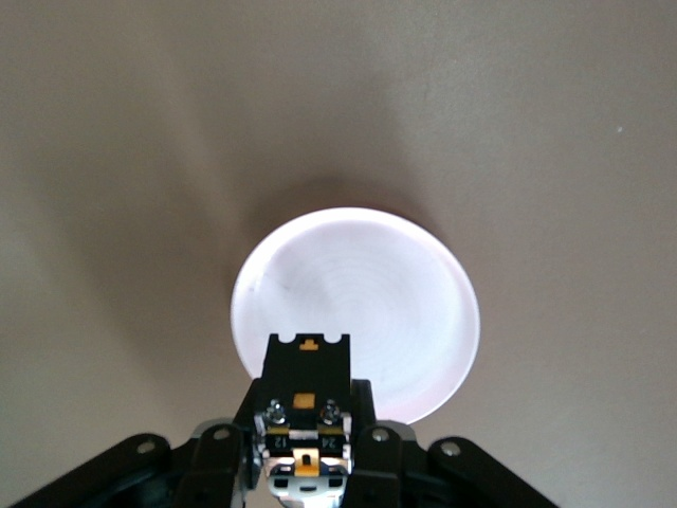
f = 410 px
So how far is the pink plate seen at (391, 306) from the orange switch seen at (306, 375)? 18.1 cm.
Find out if the pink plate seen at (391, 306) is farther than 20 cm from the camera Yes.
Could you estimate how far the orange switch seen at (306, 375) is from the camera? 13.1 cm.
How far does point (399, 245) lie from the point of view of this shot? 28.7 cm.
